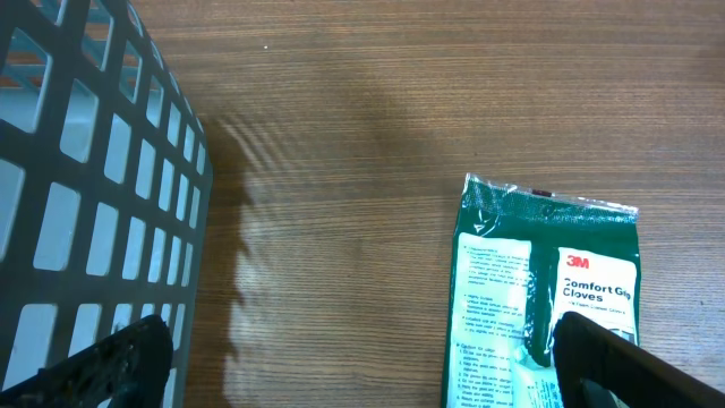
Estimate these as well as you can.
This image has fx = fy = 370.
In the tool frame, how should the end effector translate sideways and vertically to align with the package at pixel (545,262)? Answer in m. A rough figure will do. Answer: right 0.13 m / down 0.08 m
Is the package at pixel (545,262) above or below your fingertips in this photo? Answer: above
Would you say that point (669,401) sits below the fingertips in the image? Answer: yes
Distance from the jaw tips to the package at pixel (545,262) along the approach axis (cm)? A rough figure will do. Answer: approximately 15 cm
